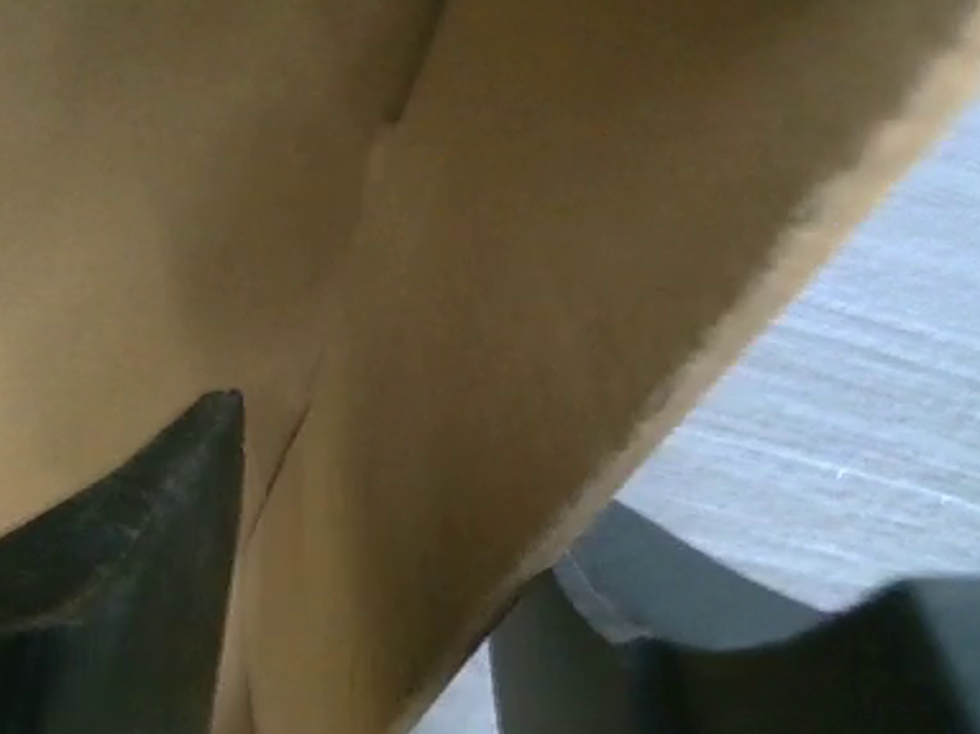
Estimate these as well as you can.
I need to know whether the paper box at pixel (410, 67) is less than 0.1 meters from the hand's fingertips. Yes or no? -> yes
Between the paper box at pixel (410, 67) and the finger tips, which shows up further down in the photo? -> the finger tips
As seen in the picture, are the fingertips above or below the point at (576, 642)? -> above
